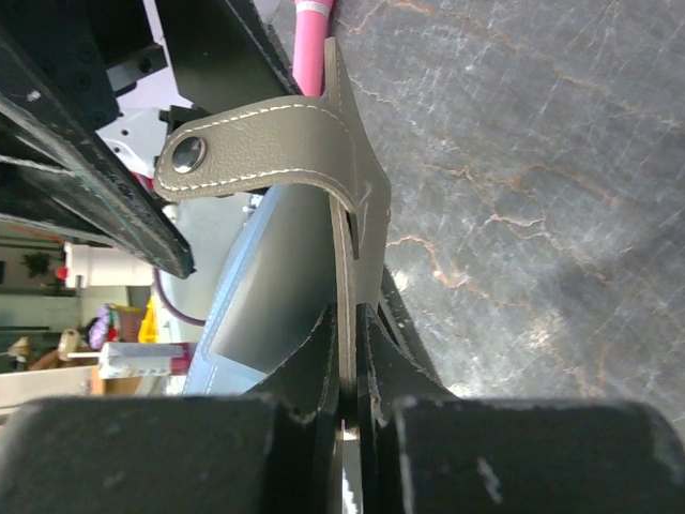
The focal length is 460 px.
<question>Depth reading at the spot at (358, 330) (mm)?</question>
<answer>Approximately 115 mm</answer>
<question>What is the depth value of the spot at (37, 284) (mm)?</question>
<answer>Approximately 5114 mm</answer>
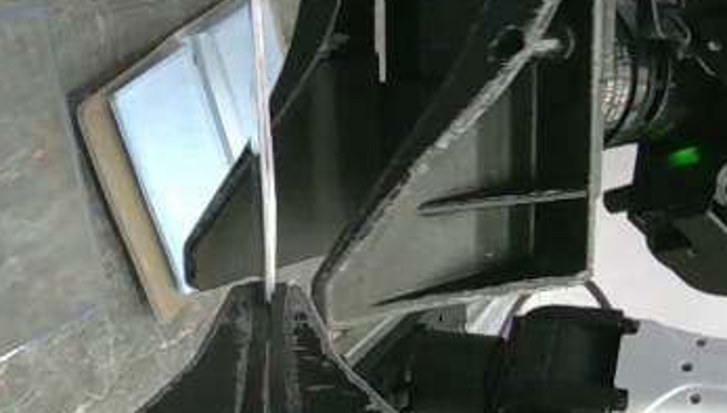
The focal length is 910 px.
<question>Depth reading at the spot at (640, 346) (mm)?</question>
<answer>Approximately 537 mm</answer>
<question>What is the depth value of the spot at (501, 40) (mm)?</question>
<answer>Approximately 225 mm</answer>
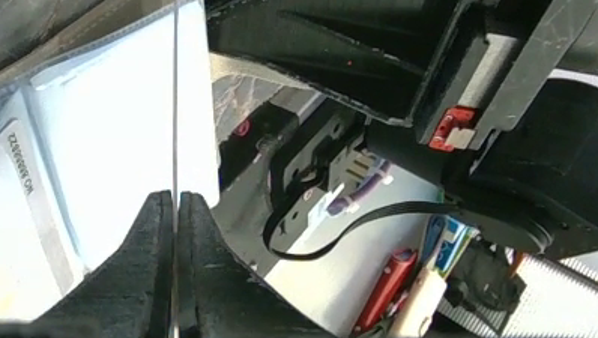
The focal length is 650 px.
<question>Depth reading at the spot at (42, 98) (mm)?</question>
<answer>Approximately 172 mm</answer>
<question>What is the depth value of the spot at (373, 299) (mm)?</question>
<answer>Approximately 708 mm</answer>
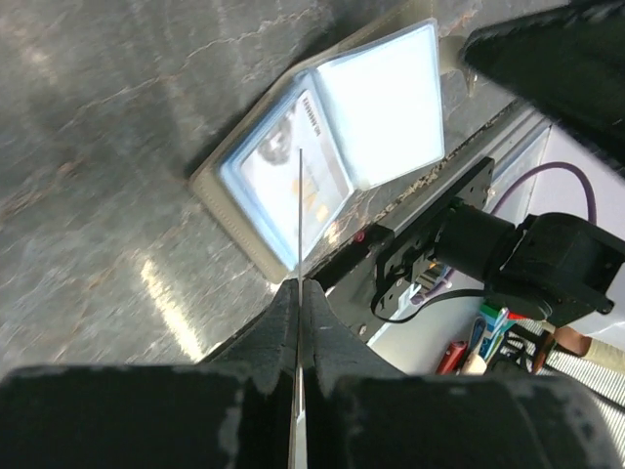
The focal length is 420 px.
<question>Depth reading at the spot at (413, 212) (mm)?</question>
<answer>Approximately 371 mm</answer>
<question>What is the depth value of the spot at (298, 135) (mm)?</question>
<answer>Approximately 213 mm</answer>
